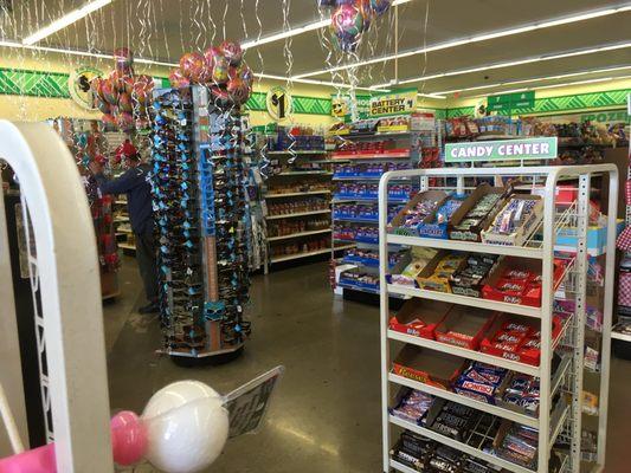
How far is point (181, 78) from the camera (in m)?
3.935
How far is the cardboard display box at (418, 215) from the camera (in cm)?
241.4
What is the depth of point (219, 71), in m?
3.797
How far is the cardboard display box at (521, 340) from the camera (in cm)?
203.7
